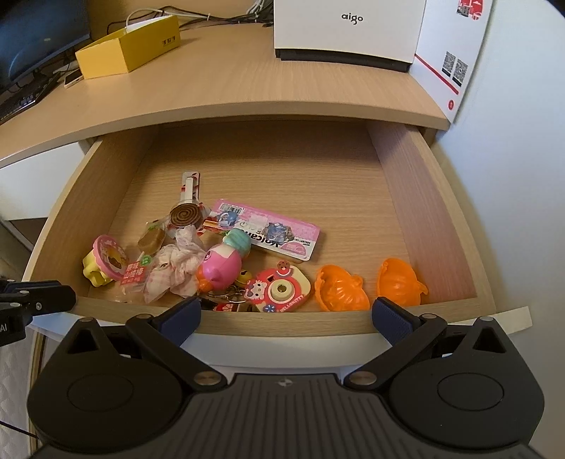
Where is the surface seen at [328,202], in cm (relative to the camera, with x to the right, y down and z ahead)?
(5.0, -5.3, 29.0)

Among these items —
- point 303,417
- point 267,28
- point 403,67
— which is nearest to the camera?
point 303,417

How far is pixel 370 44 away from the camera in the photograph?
237 millimetres

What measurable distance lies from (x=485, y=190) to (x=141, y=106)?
1.172 feet

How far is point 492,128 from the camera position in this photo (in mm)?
151

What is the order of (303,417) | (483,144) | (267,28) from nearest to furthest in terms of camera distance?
(303,417) → (483,144) → (267,28)

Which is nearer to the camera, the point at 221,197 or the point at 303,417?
the point at 303,417

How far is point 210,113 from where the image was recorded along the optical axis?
228 mm

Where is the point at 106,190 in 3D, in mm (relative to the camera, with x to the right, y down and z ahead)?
(-211, -71, 258)

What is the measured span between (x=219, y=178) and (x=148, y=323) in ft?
0.836

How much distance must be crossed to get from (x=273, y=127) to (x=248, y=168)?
0.098 metres

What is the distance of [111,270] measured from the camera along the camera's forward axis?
0.210 m

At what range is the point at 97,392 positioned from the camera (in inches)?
1.76

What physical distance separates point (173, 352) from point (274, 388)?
3.3 centimetres

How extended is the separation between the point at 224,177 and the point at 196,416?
297 millimetres

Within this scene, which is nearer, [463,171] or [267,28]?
[463,171]

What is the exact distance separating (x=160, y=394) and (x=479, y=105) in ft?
0.915

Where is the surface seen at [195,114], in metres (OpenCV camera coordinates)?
(-0.087, -0.134, 0.227)

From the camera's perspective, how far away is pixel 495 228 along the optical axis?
170 millimetres

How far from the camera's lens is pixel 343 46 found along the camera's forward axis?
0.245 meters

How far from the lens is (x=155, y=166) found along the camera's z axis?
32.7 cm

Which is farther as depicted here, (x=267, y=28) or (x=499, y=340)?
(x=267, y=28)

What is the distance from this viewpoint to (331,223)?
27.6 centimetres
